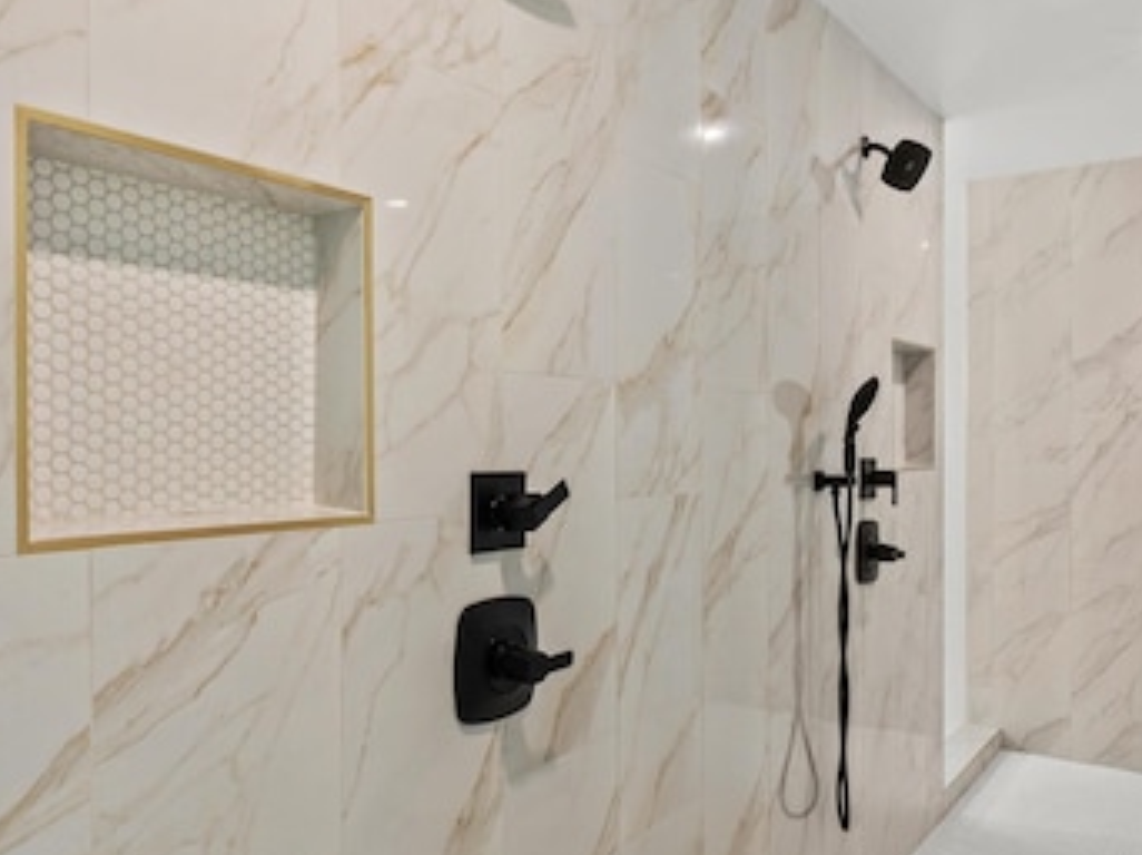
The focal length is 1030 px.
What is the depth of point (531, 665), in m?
1.623
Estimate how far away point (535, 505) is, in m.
1.624
